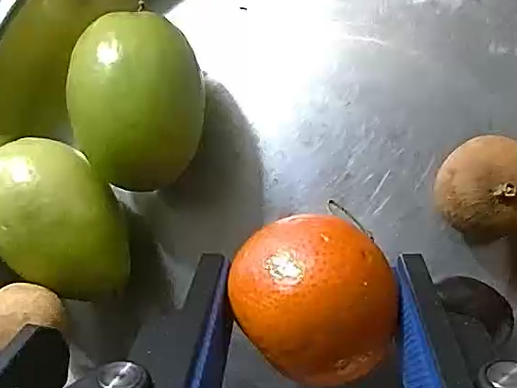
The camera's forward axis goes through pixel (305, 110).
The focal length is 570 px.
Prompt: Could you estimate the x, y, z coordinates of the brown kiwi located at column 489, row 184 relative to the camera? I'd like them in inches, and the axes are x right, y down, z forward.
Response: (1.6, 0.5, 4.8)

